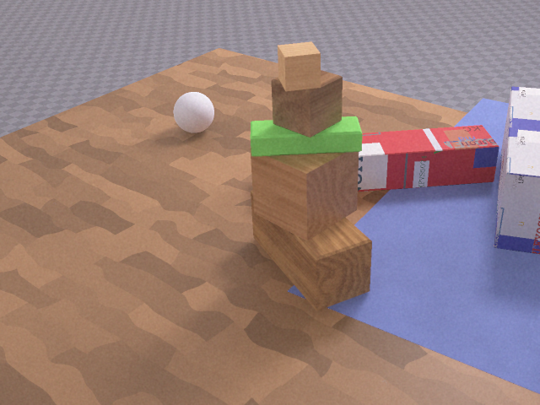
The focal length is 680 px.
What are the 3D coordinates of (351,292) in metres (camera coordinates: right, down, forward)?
(0.058, 0.063, 0.481)

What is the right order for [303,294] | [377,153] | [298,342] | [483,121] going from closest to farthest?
[298,342] → [303,294] → [377,153] → [483,121]

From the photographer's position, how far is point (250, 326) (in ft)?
1.526

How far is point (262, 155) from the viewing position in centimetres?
45.9

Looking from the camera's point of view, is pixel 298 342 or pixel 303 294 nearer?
pixel 298 342

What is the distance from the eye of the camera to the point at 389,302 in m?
0.480

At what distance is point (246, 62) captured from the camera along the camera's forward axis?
0.897 m

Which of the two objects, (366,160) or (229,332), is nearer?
(229,332)

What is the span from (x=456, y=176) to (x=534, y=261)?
4.72 inches

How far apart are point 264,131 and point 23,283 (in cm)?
22.1

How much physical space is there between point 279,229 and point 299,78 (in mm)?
119

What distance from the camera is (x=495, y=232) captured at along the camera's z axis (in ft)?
1.758

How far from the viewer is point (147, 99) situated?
80.5 cm

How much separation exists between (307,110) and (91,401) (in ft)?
0.737

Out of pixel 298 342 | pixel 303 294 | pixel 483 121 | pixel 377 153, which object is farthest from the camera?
pixel 483 121

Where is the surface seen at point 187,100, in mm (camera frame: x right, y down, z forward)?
(-84, -104, 699)

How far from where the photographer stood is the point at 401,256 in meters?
0.525

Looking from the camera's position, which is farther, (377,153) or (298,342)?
(377,153)

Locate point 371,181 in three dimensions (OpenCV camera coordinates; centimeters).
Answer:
(9.0, -1.8, 60.3)

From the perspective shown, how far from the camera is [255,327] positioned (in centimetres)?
46.4

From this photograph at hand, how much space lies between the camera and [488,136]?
24.02 inches

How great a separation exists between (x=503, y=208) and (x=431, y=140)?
0.390 feet

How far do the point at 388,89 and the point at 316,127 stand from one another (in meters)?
2.524
